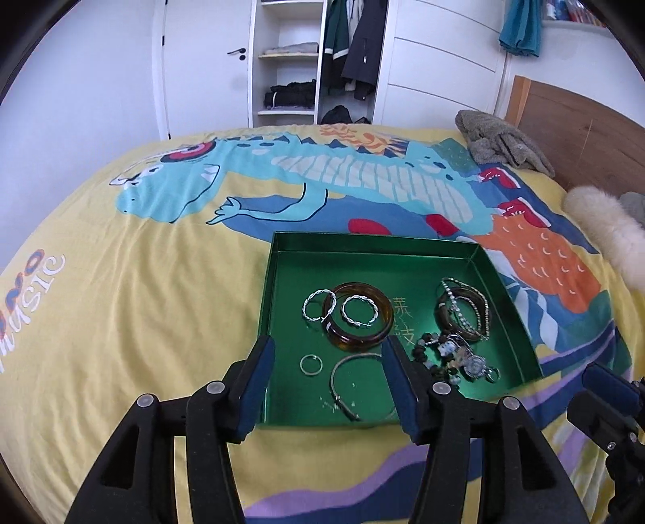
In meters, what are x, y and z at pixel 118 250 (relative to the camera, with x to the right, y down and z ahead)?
(-0.338, -0.040, 0.292)

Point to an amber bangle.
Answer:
(359, 341)

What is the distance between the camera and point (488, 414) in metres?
0.06

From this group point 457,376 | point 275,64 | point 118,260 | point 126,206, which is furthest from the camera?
point 275,64

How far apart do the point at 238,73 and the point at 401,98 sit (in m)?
1.27

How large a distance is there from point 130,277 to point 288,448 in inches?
11.41

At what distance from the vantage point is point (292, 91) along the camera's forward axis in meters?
1.18

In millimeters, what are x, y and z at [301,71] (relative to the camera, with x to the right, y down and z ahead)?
(-191, -1442, 1322)

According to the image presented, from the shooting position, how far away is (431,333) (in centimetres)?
25.2

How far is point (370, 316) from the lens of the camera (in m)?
0.26

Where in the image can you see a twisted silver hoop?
(359, 310)

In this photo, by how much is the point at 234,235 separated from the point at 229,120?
6.258 feet

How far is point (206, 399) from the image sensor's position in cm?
6.7

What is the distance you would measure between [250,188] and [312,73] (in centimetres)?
153.8

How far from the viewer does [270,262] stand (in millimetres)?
265

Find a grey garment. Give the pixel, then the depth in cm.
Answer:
[500,141], 52.8 cm

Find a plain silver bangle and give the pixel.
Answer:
[355, 387]

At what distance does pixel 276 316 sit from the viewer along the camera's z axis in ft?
0.83

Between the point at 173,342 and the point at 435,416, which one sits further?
the point at 173,342

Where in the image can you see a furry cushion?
(605, 238)

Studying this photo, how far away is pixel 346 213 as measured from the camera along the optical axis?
38.4 centimetres

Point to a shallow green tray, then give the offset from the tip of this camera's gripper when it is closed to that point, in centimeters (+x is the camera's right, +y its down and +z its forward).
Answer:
(363, 242), offset (4.5, -7.6, 18.3)

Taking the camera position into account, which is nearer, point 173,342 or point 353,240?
point 173,342
